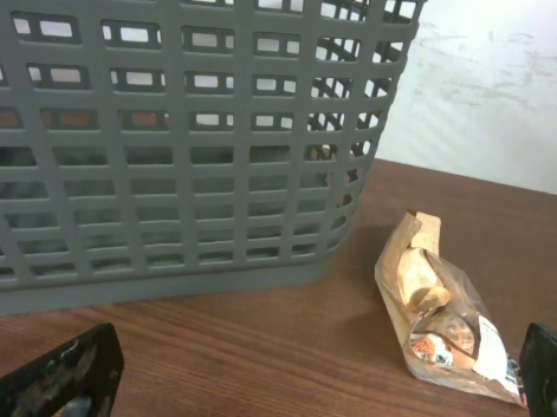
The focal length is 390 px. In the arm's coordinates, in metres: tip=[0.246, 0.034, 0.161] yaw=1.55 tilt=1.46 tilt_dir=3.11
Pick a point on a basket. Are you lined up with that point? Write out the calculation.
Basket: pixel (169, 115)
Spot straight below the gripper: below the image
Gap right in the image: about -0.088 m
Gap up in the image: about 0.143 m
Image right, in the arm's axes = (cos(yaw), sin(yaw)) = (cos(1.55), sin(1.55)) = (0.021, 1.000)
Image up, in the arm's axes = (-sin(yaw), cos(yaw)) = (-1.000, 0.021)
Move = gap right * image right + gap up * image up = -0.088 * (0.021, 1.000) + 0.143 * (-1.000, 0.021) = (-0.145, -0.085) m
New position = tip + move = (0.246, 0.034) + (-0.145, -0.085) = (0.101, -0.051) m
Length of the move = sqrt((-0.145)^2 + (-0.085)^2) = 0.168 m
Lined up (within 0.02 m)? 0.168 >= 0.02, so no
